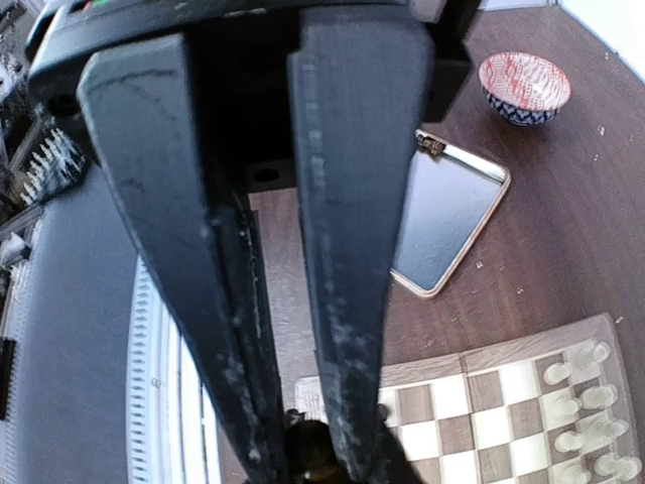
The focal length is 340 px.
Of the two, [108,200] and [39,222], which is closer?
[108,200]

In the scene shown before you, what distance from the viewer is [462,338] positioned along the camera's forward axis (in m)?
0.284

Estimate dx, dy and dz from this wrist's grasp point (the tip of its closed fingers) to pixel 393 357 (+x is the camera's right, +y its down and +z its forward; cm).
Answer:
(5.8, 5.2, 20.1)

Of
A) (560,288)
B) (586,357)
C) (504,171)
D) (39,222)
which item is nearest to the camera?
(586,357)

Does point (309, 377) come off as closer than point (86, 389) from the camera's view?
Yes

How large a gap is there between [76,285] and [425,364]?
52.6cm

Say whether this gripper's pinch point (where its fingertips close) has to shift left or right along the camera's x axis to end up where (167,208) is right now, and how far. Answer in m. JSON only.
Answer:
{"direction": "left", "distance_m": 0.024}

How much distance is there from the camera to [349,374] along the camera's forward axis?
0.050m

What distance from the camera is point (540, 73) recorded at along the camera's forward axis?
353 millimetres

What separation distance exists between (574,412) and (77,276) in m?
0.671

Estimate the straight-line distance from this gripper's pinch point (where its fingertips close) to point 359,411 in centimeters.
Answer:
4.9

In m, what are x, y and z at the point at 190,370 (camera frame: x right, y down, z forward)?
(-0.150, 0.144, 0.337)

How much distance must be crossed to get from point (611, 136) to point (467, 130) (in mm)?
207

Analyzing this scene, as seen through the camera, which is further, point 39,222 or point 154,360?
point 39,222

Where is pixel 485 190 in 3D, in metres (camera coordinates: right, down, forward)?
(0.171, -0.053, 0.343)

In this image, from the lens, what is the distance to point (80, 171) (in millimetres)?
587

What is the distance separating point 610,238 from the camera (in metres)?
0.277

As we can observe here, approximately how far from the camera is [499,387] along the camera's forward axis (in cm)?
23.2

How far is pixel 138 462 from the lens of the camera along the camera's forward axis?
293mm

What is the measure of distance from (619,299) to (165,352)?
491mm

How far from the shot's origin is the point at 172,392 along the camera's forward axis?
0.327 m

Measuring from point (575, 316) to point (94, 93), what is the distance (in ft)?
1.176

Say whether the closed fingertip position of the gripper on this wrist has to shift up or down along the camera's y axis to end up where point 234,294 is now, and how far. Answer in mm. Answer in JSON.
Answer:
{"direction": "up", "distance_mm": 46}

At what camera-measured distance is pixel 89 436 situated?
1.054 feet

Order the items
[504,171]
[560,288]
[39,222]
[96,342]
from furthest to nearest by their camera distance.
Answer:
[39,222], [96,342], [504,171], [560,288]

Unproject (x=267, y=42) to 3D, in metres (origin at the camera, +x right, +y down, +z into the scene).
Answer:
(-0.010, -0.032, 0.049)

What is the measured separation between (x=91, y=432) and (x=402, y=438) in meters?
0.460
